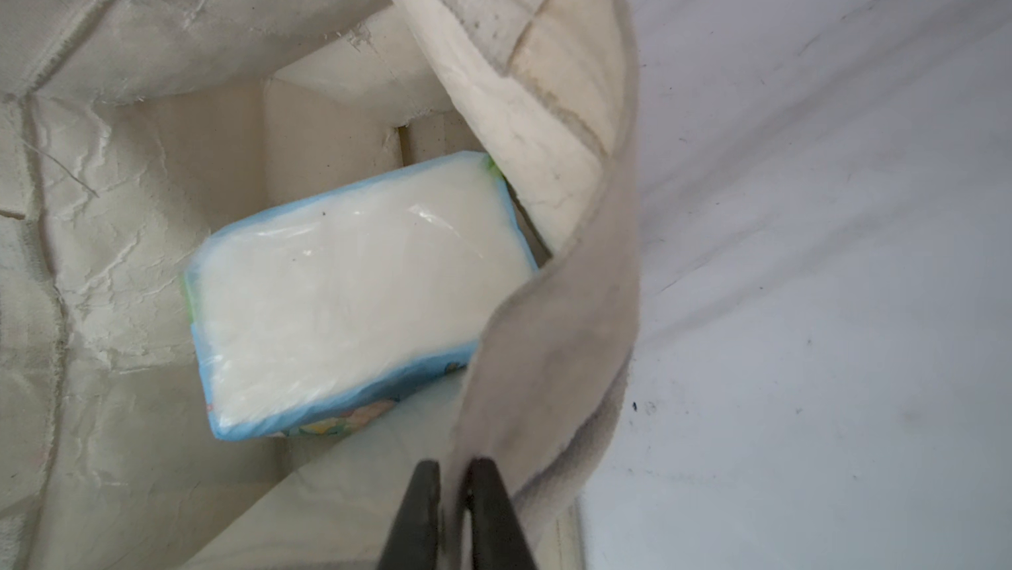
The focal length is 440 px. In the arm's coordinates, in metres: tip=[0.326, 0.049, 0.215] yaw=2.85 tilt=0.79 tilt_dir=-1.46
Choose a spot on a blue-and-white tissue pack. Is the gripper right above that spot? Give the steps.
Blue-and-white tissue pack: pixel (345, 293)
Where the gripper would land: (455, 487)
Gap right in the image ≈ -0.056 m
Gap up in the image ≈ 0.046 m
Image right, in the arm's axes = (cos(yaw), sin(yaw)) = (cos(2.85), sin(2.85)) = (-0.958, 0.287)
Image up, in the arm's axes = (-sin(yaw), cos(yaw)) = (-0.287, -0.958)
Move = gap right * image right + gap up * image up = -0.056 * (-0.958, 0.287) + 0.046 * (-0.287, -0.958) = (0.040, -0.060) m
New position = tip + move = (0.326, 0.049) + (0.040, -0.060) = (0.366, -0.011) m
Distance to move = sqrt(0.040^2 + (-0.060)^2) = 0.072 m
Lined up (within 0.02 m)? 0.072 >= 0.02, so no
